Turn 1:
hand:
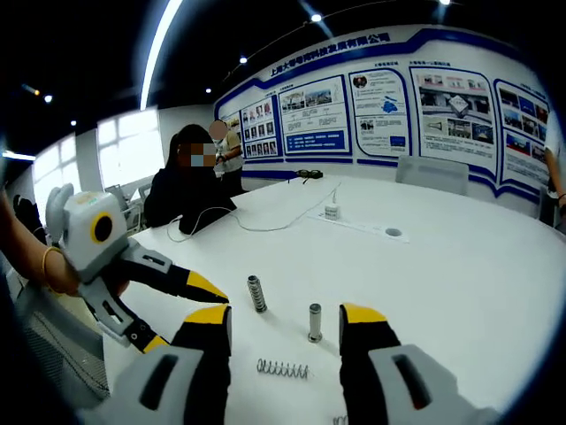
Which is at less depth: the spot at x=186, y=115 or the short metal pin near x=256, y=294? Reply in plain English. Looks like the short metal pin near x=256, y=294.
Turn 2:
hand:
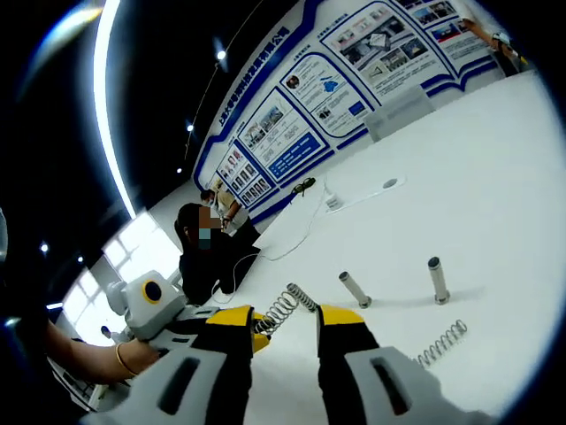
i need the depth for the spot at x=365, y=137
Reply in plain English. 73.8 inches or so.
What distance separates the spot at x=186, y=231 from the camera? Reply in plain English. The camera is 30.7 inches from the spot at x=186, y=231.
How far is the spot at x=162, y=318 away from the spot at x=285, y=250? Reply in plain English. My estimate is 16.2 inches.
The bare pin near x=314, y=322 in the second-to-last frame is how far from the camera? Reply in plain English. The depth is 6.5 inches.
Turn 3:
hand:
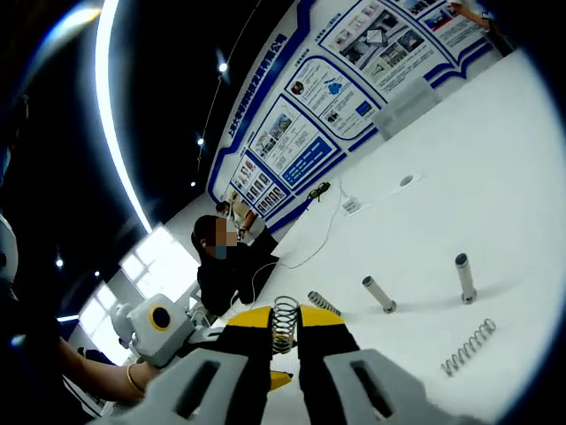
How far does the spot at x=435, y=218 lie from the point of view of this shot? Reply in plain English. About 8.3 inches.
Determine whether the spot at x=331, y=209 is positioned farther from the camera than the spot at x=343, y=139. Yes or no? no
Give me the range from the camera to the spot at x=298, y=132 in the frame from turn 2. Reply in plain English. Estimated at 89.9 inches.
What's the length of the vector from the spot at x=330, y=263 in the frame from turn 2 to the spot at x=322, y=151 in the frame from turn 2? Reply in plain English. Estimated: 87.9 inches.
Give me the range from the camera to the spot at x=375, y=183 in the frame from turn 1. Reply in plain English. It's roughly 33.7 inches from the lens.
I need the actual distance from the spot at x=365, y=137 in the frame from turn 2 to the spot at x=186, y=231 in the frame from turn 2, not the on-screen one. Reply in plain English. roughly 79.9 inches
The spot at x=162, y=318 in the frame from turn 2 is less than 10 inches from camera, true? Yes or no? yes
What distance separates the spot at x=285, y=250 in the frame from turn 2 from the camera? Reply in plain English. Roughly 21.1 inches from the viewpoint.
